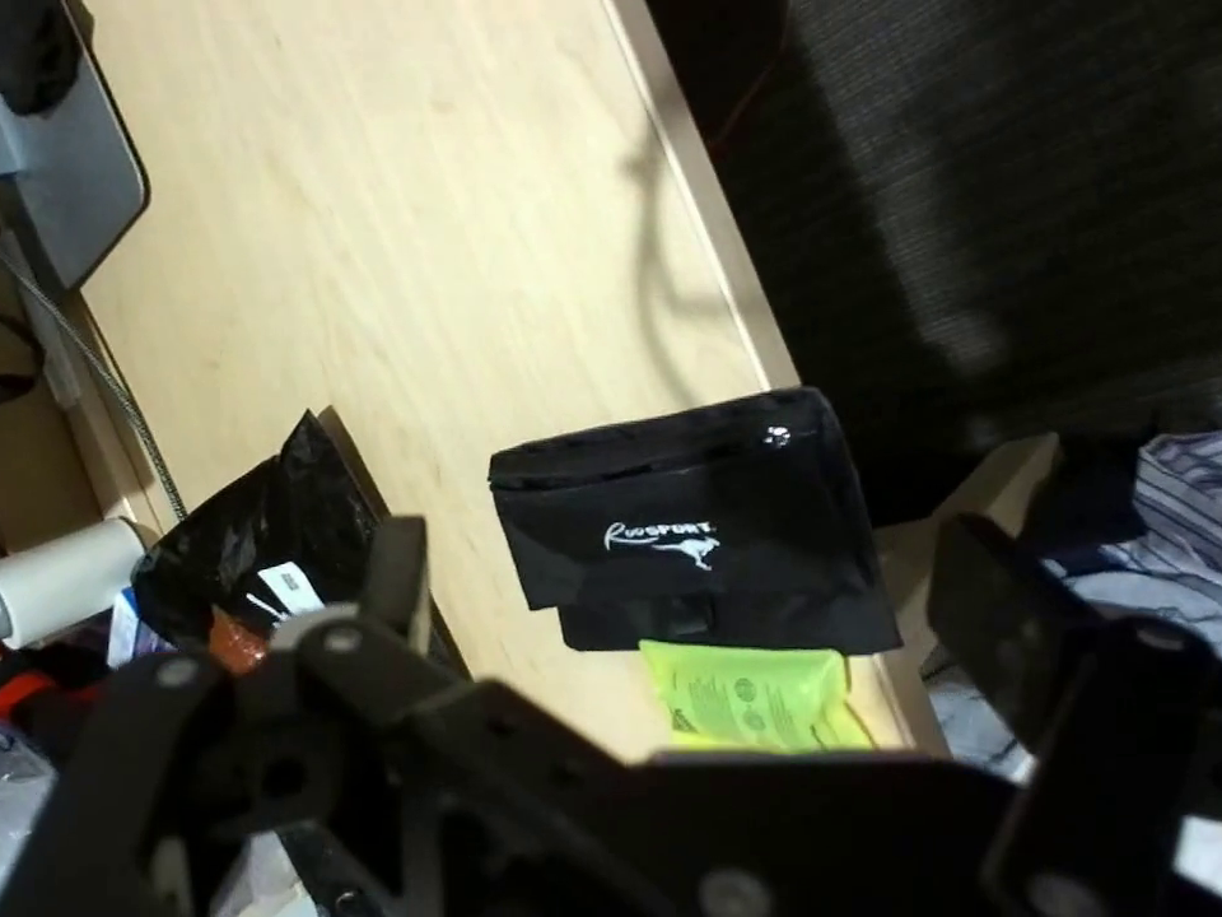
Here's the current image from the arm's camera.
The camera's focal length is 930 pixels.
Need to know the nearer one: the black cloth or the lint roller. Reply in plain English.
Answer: Comparing how far the black cloth and the lint roller are from the camera, the nearer is the black cloth.
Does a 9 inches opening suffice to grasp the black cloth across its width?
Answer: yep
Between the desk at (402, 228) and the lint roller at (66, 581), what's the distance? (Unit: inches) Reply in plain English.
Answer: The direct distance between the desk and the lint roller works out to 16.2 inches.
